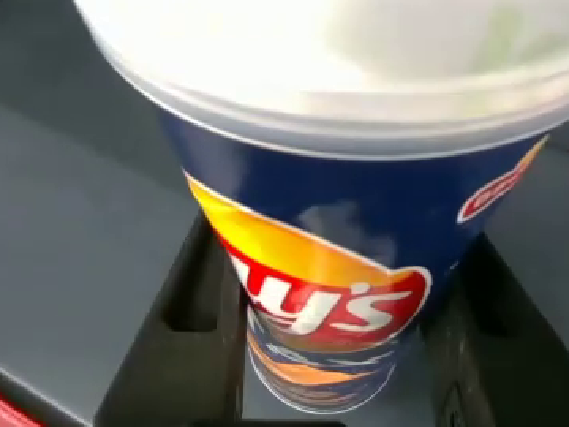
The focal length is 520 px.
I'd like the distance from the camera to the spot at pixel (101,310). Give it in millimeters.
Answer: 283 millimeters
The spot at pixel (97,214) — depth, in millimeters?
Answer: 315 millimeters
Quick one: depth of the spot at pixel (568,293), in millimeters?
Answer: 301 millimeters
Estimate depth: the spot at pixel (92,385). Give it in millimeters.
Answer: 262 millimeters
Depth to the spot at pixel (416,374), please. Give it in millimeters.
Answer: 270 millimeters
